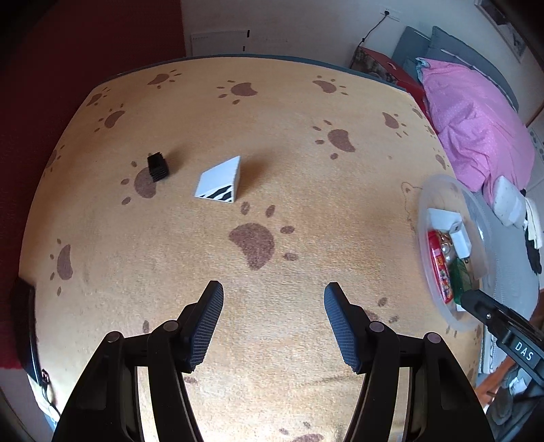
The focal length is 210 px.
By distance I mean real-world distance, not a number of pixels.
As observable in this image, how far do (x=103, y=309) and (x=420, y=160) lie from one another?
48.4cm

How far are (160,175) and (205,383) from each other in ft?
0.699

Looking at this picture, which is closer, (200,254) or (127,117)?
(200,254)

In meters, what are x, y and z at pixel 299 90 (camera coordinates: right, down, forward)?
(0.043, -0.227, 0.282)

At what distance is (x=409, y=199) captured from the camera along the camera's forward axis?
0.792 feet

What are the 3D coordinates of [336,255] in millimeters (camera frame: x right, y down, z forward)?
(64, 24, 203)

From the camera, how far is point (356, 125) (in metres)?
0.271

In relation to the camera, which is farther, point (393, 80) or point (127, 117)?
point (393, 80)

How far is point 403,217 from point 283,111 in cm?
21.6

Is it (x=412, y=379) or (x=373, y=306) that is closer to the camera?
(x=412, y=379)

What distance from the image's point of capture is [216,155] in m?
0.223

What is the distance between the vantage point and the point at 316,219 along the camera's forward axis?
0.697 feet

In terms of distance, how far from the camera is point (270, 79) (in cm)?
28.5

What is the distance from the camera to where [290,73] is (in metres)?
0.299

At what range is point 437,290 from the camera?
0.168 meters

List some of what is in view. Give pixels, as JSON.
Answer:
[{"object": "dark strap", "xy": [22, 326]}]

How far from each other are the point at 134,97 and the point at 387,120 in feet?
1.476

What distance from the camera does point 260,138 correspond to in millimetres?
238
